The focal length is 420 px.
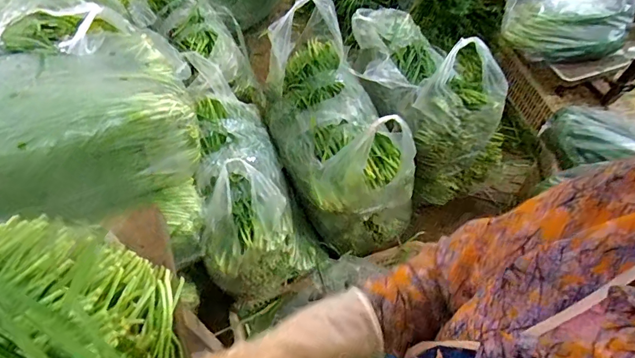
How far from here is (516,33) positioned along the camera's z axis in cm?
146.5

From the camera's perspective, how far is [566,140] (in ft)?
3.58

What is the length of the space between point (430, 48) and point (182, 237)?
0.96m

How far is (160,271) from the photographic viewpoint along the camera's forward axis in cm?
52.0

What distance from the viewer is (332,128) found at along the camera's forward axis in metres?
1.12

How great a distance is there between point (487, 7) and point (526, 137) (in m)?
0.48

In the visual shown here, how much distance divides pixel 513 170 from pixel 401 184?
572mm

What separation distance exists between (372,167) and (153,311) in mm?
666

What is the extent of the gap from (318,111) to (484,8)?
771 mm

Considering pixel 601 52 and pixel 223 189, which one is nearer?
pixel 223 189

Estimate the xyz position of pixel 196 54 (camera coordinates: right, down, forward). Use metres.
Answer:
(-0.350, -0.360, 1.199)

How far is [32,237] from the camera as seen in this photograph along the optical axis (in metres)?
0.46

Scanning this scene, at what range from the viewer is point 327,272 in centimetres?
113.6

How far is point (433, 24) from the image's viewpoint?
160.7cm

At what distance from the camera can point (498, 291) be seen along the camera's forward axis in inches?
11.58

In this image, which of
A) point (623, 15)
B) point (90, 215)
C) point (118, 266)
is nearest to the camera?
point (118, 266)

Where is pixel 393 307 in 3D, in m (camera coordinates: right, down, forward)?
(0.066, 0.112, 0.368)

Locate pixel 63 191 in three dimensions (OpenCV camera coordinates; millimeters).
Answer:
(-475, 24, 775)

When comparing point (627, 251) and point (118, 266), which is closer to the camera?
point (627, 251)

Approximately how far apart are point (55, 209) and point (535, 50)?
4.906ft

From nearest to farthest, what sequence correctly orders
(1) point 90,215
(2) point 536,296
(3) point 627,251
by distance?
(3) point 627,251
(2) point 536,296
(1) point 90,215

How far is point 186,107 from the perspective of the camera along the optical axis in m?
0.84
